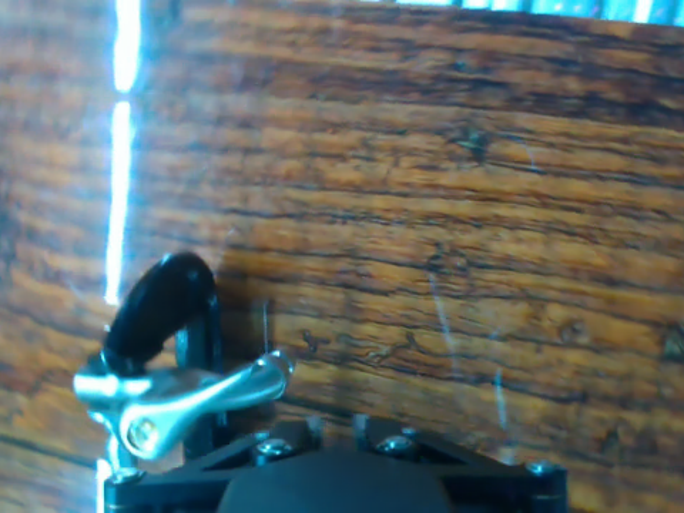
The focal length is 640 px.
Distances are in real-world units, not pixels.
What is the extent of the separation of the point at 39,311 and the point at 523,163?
360 millimetres

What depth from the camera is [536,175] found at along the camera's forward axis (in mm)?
388

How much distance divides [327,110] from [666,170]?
8.06 inches

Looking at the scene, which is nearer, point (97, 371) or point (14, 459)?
point (97, 371)

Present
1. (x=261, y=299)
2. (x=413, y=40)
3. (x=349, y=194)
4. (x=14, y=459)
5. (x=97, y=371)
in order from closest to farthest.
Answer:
(x=97, y=371)
(x=413, y=40)
(x=349, y=194)
(x=261, y=299)
(x=14, y=459)

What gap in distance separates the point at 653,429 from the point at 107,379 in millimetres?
326

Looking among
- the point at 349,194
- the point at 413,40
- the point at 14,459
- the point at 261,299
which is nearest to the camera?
the point at 413,40

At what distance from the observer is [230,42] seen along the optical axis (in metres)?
0.410

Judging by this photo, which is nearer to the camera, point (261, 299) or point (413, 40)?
point (413, 40)

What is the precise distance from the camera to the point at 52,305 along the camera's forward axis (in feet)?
1.570

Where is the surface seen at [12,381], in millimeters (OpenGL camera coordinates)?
(-253, -96, -500)

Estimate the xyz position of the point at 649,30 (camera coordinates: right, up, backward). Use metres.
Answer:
(0.172, 0.127, -0.360)

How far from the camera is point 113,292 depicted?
0.466 meters

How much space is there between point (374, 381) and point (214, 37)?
9.78 inches

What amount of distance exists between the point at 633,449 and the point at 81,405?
1.281 feet

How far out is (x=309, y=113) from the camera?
1.343 feet

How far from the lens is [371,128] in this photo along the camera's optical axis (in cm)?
40.3

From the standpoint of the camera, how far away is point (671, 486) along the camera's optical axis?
41.0 centimetres

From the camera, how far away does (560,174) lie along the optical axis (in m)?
0.386

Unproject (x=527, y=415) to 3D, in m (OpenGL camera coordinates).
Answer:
(0.121, -0.104, -0.421)

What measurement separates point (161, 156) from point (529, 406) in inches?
11.62

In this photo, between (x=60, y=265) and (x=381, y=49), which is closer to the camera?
(x=381, y=49)

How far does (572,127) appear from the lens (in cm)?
37.9
